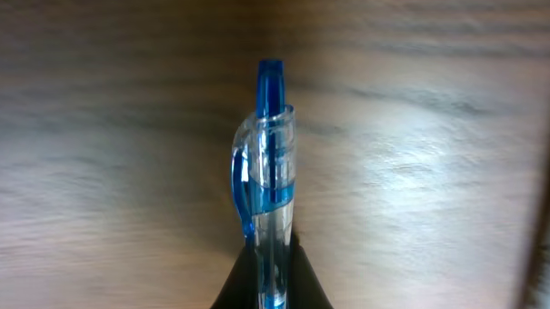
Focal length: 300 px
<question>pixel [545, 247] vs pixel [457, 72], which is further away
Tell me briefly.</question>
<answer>Of pixel [545, 247] and pixel [457, 72], the more remote from the camera is pixel [545, 247].</answer>
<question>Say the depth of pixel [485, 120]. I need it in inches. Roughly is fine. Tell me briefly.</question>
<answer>The depth of pixel [485, 120] is 3 in.</answer>
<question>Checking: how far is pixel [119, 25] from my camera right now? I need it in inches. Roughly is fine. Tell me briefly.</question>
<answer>From the lens, pixel [119, 25] is about 2 in away.</answer>
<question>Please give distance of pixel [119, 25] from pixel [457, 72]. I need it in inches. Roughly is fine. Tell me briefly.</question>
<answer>The estimated distance from pixel [457, 72] to pixel [119, 25] is 3 in.</answer>
